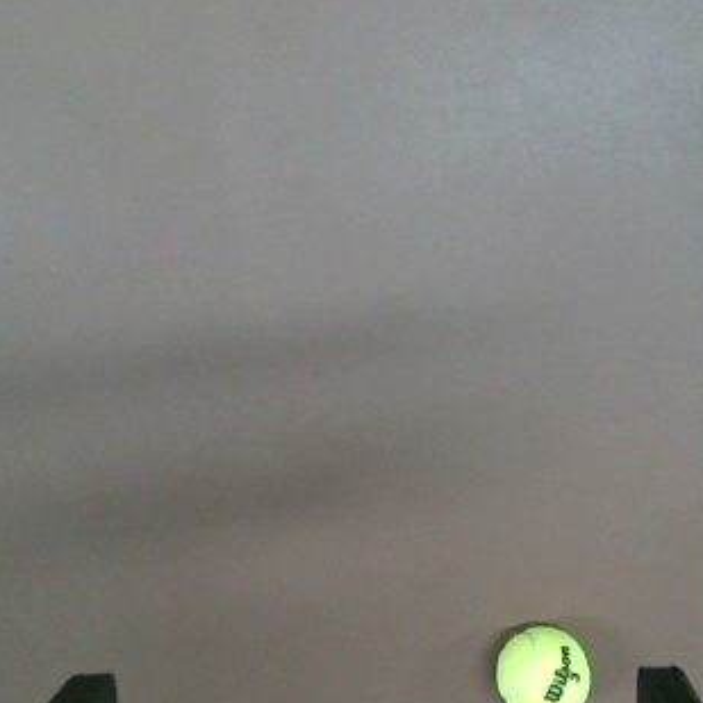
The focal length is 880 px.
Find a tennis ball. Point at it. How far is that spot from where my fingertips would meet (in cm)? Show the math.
Where the fingertips would meet: pixel (379, 683), depth ≈ 16.4 cm
Tennis ball: pixel (540, 679), depth ≈ 61.9 cm
Forward = object depth - fingertip depth = 61.9 - 16.4 = 45.5 cm
Right of the fingertips ≈ 8.3 cm
Down from the fingertips ≈ 16.3 cm
Straight-line distance = √(forward² + right² + down²) = √(45.5² + 8.3² + 16.3²) = 49.0 cm
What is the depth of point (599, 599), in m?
0.67
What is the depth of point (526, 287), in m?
0.62
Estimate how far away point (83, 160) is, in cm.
60.9
